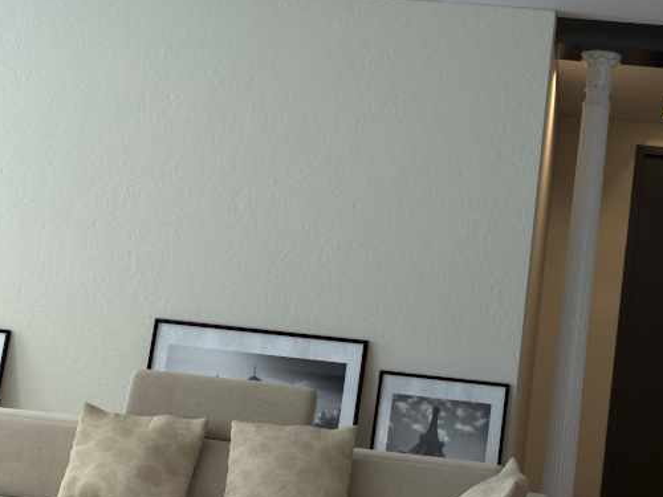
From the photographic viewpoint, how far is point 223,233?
653cm

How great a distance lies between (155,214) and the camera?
6.61m

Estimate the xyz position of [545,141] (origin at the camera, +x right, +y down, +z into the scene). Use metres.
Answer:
(1.23, -0.62, 6.70)

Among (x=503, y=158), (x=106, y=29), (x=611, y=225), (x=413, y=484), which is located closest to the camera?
(x=413, y=484)

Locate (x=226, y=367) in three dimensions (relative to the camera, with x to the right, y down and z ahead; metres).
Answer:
(-0.56, 0.65, 6.41)

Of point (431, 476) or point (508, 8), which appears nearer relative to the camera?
point (431, 476)

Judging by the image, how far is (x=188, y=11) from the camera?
666 cm

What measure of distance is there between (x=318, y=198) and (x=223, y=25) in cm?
109

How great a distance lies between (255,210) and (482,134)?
4.26ft

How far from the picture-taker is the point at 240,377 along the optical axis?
6.38 meters

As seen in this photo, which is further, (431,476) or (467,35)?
(467,35)

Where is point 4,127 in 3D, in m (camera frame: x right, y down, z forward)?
(-1.80, -0.66, 6.82)

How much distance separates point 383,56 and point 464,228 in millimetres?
1034

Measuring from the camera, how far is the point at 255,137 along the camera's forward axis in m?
6.53

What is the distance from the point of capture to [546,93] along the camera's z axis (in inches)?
246

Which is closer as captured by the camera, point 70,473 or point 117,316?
point 70,473

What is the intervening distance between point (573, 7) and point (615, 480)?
4215mm

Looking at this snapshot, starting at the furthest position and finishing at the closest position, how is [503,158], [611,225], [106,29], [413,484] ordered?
[611,225] → [106,29] → [503,158] → [413,484]

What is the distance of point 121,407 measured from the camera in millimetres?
6567

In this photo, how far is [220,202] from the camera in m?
6.54

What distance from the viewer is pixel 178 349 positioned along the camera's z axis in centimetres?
648

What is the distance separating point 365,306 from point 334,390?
0.48 m

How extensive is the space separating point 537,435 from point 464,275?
3.13m
